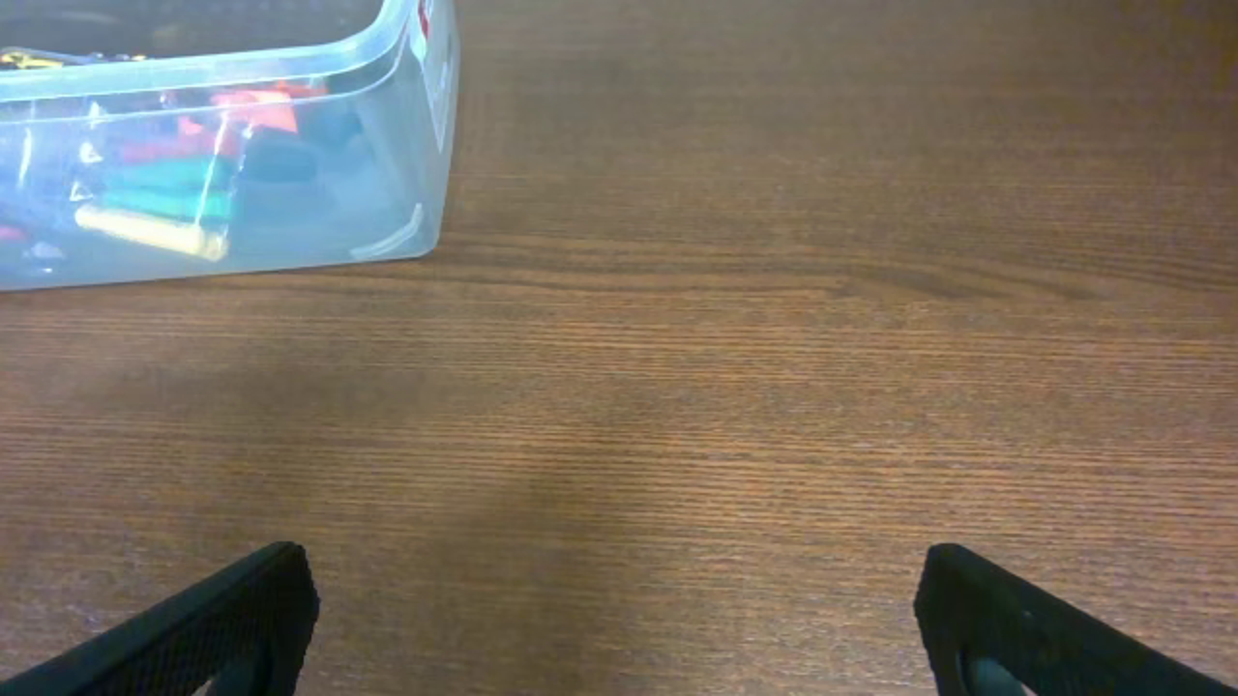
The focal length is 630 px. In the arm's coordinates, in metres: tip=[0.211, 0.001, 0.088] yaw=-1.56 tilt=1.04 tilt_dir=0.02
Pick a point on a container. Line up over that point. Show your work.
Container: at (229, 126)
Where the gripper would land: (619, 675)
Offset right in the picture ≈ -0.126 m
Offset up in the picture ≈ 0.147 m
Picture right, in the arm's axes = (cos(yaw), sin(yaw)) = (cos(-1.56), sin(-1.56)) = (0.011, -1.000)
Picture up, in the arm's axes = (-sin(yaw), cos(yaw)) = (1.000, 0.011)
Move = offset right · picture right + offset up · picture up = -0.126 · (0.011, -1.000) + 0.147 · (1.000, 0.011) = (0.146, 0.128) m
New position = tip + move = (0.211, 0.001) + (0.146, 0.128) = (0.357, 0.129) m
Distance to move = √(0.146² + 0.128²) = 0.194 m
Already lined up (within 0.02 m)? 0.194 ≥ 0.02, so no
